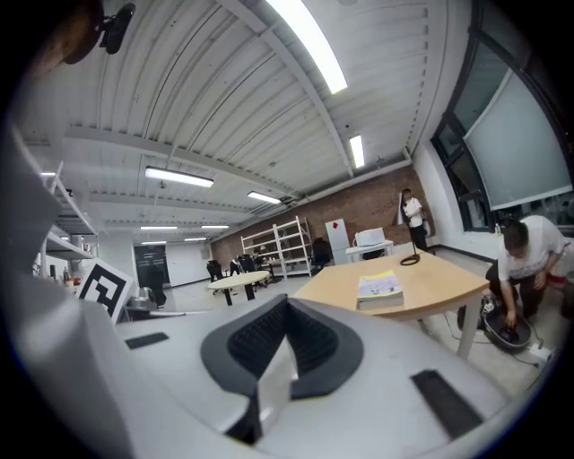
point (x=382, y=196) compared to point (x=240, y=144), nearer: point (x=240, y=144)
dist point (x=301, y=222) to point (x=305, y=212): 0.42 metres
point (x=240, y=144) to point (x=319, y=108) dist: 1.35 metres
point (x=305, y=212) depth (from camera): 4.88 metres
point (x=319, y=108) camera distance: 1.41 metres
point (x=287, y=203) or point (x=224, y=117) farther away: point (x=287, y=203)
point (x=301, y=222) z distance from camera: 4.90 metres
